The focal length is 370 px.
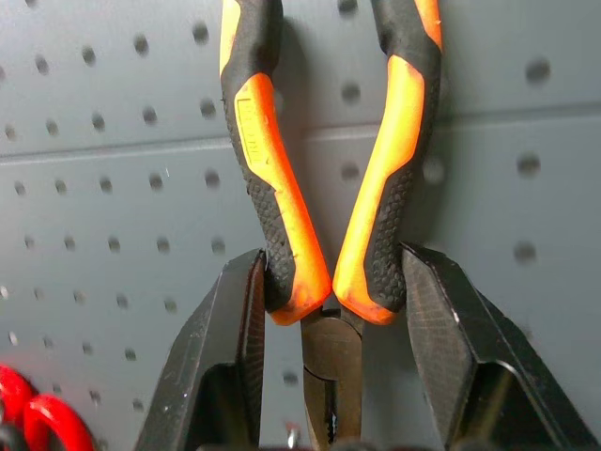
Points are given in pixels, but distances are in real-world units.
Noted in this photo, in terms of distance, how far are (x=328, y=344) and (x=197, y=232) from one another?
0.064 metres

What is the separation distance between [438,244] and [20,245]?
174mm

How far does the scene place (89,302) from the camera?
15.6cm

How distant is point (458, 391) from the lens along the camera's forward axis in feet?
0.216

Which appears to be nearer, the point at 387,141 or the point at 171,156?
the point at 387,141

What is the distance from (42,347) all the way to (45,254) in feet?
0.154

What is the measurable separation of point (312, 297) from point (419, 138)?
47 mm

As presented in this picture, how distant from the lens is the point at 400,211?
92 mm

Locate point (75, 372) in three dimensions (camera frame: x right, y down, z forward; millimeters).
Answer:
(-100, 67, 168)

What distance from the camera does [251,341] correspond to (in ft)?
0.232

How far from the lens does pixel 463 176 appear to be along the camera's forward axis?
0.105m

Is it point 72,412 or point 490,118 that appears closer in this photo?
point 490,118

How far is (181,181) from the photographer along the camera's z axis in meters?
0.132

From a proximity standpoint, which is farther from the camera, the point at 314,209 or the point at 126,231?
the point at 126,231

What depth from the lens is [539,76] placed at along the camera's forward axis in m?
0.096

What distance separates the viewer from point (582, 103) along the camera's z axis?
0.309ft

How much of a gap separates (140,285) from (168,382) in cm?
9.3

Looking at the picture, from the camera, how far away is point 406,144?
89 millimetres

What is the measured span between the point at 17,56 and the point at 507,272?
0.640 feet

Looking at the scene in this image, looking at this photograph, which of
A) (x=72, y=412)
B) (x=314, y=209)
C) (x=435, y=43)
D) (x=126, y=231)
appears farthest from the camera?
(x=72, y=412)

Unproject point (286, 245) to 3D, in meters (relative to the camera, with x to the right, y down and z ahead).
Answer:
(-0.002, 0.005, 0.093)

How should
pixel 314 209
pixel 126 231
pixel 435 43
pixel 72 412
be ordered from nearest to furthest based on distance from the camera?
pixel 435 43
pixel 314 209
pixel 126 231
pixel 72 412

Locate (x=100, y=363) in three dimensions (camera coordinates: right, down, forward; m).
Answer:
(-0.086, 0.060, 0.162)
